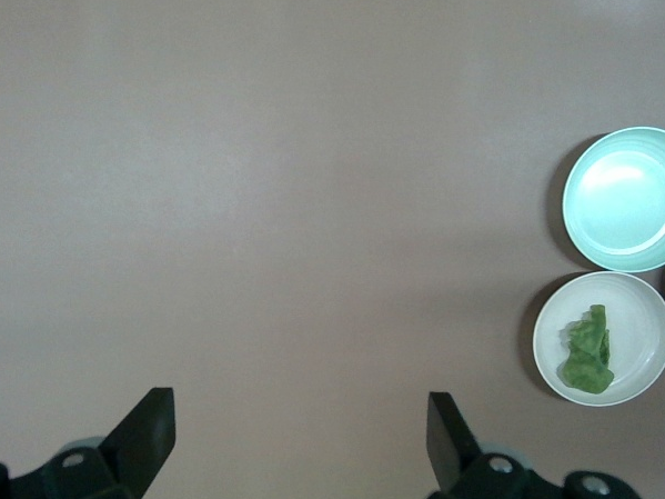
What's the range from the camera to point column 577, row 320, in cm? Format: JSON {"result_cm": 62.4}
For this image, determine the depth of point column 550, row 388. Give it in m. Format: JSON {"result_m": 0.642}
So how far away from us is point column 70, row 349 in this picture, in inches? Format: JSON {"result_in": 25.0}
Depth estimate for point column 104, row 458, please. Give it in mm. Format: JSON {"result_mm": 113}
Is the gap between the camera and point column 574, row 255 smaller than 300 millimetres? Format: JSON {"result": false}
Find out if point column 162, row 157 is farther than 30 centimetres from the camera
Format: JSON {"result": true}
